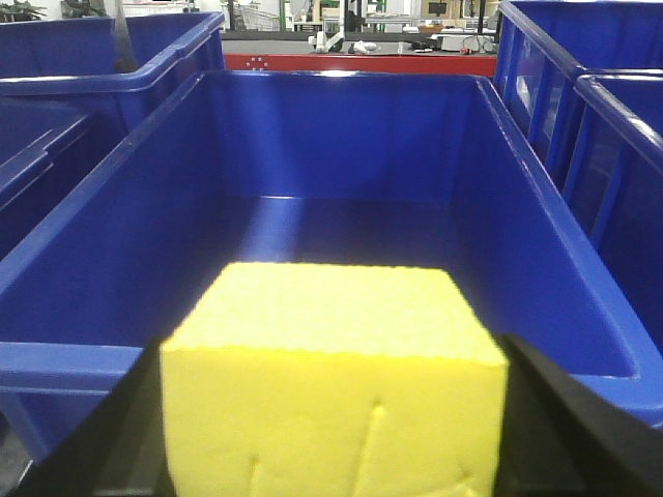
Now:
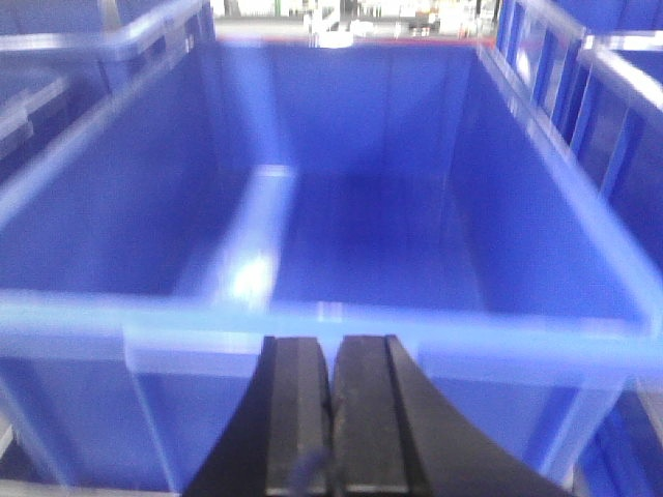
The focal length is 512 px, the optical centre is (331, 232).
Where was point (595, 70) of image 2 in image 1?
[591, 102]
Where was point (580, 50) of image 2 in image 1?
[577, 80]
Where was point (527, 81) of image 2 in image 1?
[527, 105]
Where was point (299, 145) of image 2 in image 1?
[305, 172]
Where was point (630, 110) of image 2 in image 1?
[624, 141]
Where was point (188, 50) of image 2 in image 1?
[197, 82]
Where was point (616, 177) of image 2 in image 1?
[612, 207]
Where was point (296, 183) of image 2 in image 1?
[302, 209]
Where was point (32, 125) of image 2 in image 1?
[52, 158]
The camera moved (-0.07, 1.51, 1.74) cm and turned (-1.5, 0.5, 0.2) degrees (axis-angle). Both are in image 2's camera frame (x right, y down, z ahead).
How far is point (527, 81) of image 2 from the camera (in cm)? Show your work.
Same point in image 1: (527, 105)
Lens distortion: small
With the camera's turn undone = (527, 105) rotated by (1.5, -0.5, -0.2) degrees = (523, 90)
Disparity in y = 90 - 81 = 9 px, too small to triangulate
Depth ≈ 83.2 cm
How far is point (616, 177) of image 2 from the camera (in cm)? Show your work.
Same point in image 1: (612, 207)
Lens distortion: small
With the camera's turn undone = (612, 207) rotated by (1.5, -0.5, -0.2) degrees = (607, 193)
Disparity in y = 193 - 177 = 16 px
Pixels from centre = 193 - 232 = -39 px
Depth = (focal length * move down - pixels from centre * move ahead) / disparity = (512 * 1.51 - (-39) * 1.74) / 16 = (773.12 - (-67.86)) / 16 = 840.98 / 16 = 52.6 cm
